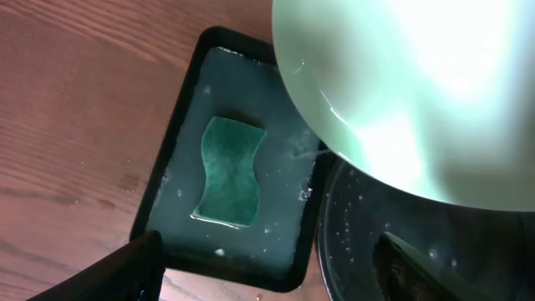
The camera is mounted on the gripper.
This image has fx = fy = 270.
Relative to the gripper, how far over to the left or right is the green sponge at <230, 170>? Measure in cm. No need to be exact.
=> left 4 centimetres
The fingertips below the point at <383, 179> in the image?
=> yes
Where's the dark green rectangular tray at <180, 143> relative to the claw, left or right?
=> left
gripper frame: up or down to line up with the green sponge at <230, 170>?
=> down
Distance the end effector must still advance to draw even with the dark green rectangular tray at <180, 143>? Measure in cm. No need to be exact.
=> 22 centimetres
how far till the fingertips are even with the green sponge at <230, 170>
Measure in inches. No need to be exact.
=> 8 inches
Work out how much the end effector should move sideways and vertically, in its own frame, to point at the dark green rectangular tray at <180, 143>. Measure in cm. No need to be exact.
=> left 10 centimetres, down 6 centimetres
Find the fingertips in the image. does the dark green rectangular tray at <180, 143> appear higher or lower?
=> higher
